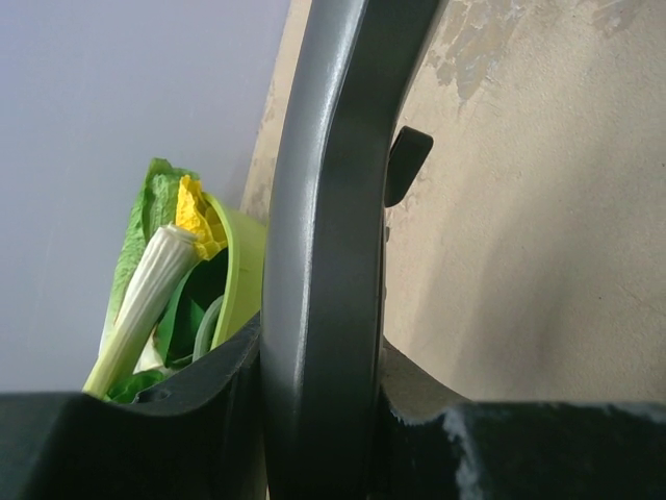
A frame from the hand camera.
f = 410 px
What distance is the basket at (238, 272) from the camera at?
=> Depth: 329 mm.
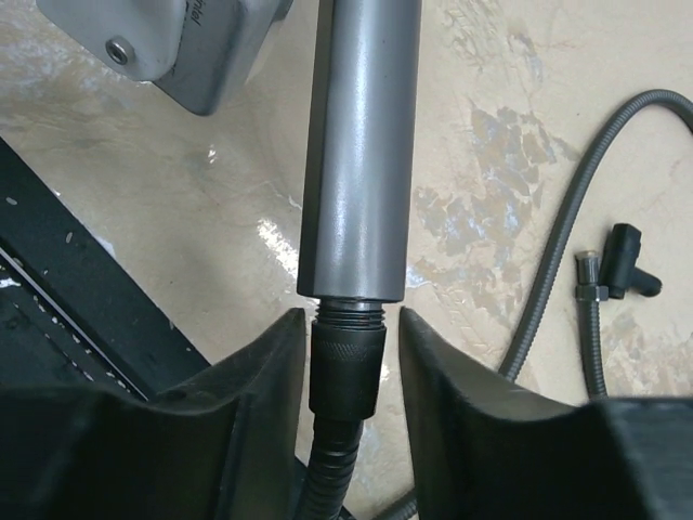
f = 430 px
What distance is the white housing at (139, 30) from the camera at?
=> Depth: 85 mm.
